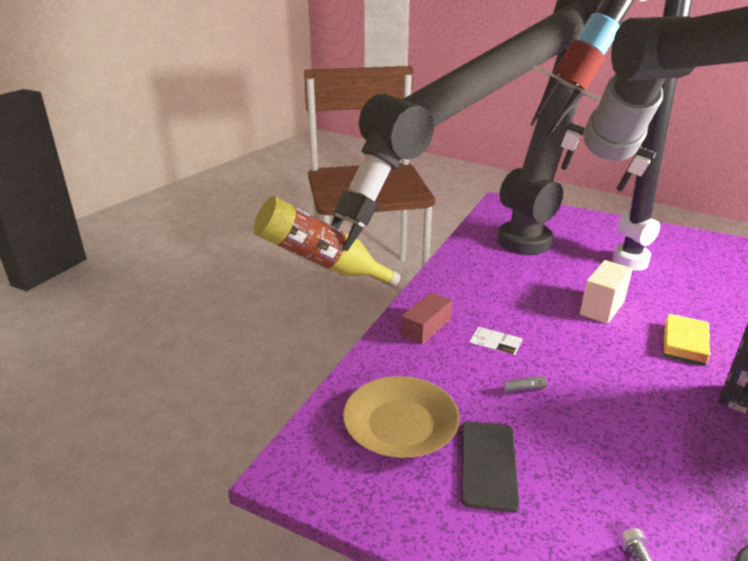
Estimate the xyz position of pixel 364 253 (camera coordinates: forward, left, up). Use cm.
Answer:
(114.2, 1.8, 5.0)

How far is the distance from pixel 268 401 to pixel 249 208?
1.55 meters

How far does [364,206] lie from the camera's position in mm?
1094

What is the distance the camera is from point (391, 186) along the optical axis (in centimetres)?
233.0

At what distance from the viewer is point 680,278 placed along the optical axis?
1.33 meters

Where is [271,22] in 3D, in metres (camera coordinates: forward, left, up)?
(3.869, 0.650, 1.634)

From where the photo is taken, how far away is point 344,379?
1041 millimetres

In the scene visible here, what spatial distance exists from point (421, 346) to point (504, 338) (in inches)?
6.28

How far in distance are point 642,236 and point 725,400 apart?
1.438 ft

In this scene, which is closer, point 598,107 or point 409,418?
point 598,107

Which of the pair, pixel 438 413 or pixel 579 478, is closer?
pixel 579 478

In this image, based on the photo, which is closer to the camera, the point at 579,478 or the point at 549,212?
the point at 579,478

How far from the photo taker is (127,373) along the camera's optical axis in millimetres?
2090

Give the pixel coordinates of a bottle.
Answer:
(317,241)

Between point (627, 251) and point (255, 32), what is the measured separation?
10.243 ft

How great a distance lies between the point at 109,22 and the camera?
3.00m

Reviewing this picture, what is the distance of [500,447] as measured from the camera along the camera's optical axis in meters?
0.90

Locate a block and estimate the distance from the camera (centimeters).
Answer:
[425,318], 111.9 centimeters

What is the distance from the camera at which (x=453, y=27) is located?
11.751ft
